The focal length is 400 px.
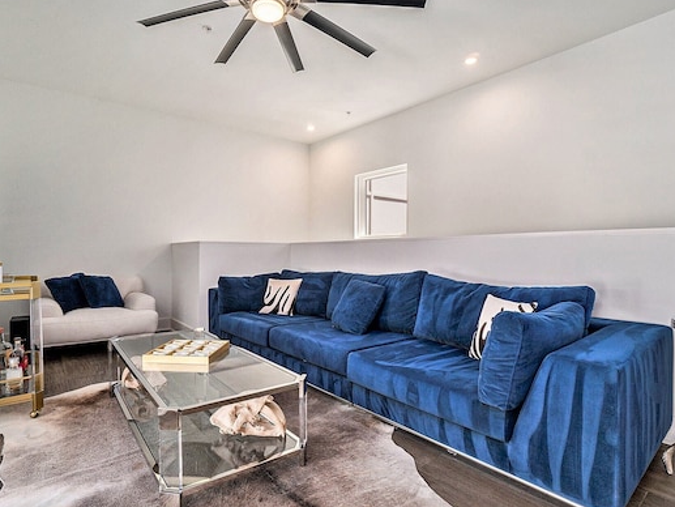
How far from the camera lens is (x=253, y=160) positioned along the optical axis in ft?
18.8

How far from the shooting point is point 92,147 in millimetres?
4552

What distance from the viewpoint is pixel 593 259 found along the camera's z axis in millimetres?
2550

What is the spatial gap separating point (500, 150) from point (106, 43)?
11.8 ft

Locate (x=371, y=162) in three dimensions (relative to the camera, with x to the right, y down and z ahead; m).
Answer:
(0.44, -1.17, 5.19)

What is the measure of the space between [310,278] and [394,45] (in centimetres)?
217

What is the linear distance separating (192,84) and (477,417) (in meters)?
3.97

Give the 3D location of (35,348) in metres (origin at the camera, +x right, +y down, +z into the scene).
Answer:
(-1.95, 0.61, 2.56)

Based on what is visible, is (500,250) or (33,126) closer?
(500,250)

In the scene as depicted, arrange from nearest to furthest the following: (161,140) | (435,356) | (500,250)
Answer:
(435,356)
(500,250)
(161,140)

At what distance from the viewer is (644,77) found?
2.96 metres

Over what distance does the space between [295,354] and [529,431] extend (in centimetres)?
167

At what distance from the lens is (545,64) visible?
349 cm

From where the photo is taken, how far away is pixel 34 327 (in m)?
2.59

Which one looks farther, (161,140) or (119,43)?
(161,140)

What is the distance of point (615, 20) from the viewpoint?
9.62 feet

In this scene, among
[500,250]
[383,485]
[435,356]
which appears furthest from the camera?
[500,250]

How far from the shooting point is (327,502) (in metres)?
1.61

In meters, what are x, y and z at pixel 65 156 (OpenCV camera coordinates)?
(-3.02, -1.08, 4.41)

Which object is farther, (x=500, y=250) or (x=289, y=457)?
(x=500, y=250)

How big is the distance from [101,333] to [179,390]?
261 centimetres

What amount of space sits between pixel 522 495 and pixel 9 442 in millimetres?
2535

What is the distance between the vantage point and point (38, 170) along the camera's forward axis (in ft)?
14.0
